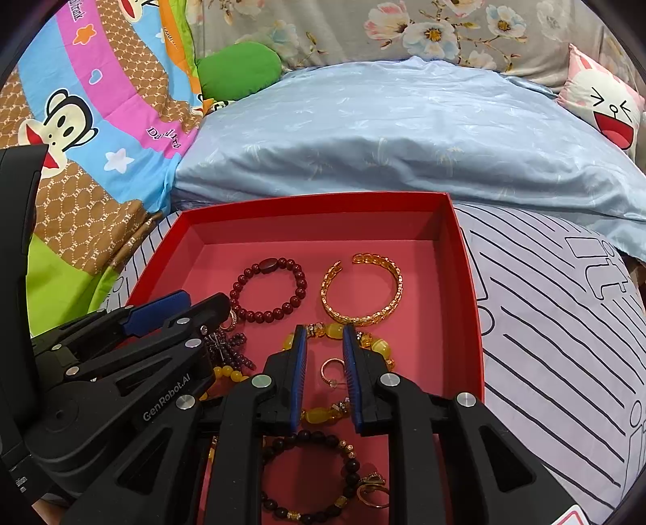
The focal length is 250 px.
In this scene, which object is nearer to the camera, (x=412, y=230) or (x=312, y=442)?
(x=312, y=442)

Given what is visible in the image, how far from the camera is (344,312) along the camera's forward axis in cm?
17.2

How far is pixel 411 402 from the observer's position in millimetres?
64

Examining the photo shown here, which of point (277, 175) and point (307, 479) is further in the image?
point (277, 175)

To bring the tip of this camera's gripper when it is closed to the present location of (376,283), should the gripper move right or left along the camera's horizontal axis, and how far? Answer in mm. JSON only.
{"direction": "right", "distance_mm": 37}

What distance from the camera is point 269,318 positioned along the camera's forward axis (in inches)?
7.02

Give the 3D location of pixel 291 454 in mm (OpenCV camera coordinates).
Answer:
(-19, 107, 117)

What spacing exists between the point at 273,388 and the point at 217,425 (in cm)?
2.3

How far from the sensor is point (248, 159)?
0.326 meters

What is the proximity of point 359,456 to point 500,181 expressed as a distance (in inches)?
13.06

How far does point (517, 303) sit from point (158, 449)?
21.7 centimetres

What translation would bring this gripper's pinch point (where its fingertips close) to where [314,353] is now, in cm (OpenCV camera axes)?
(-0.7, 1.7, 2.9)

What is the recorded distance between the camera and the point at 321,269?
0.655ft

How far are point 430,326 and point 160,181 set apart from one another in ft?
1.480

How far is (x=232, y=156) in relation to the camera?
0.329 metres

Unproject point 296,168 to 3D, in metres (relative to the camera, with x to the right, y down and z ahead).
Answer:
(-0.037, -0.143, 0.322)

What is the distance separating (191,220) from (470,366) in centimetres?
25.9

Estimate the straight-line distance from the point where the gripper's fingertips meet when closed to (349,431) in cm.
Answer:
5.7

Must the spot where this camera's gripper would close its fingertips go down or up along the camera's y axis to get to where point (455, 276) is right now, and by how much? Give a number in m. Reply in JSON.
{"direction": "up", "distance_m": 0.034}

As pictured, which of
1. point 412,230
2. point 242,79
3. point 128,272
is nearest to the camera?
point 412,230

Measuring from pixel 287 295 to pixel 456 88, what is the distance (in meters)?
0.646

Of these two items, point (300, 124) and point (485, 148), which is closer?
point (485, 148)

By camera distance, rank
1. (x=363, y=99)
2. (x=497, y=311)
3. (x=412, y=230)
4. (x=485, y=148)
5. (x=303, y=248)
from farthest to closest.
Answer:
(x=363, y=99)
(x=485, y=148)
(x=303, y=248)
(x=412, y=230)
(x=497, y=311)

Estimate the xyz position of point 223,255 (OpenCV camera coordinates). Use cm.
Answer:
(-9.9, -1.6, 23.4)

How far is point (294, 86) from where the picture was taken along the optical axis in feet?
2.050

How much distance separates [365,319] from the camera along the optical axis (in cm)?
16.1

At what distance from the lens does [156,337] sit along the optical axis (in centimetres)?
8.5
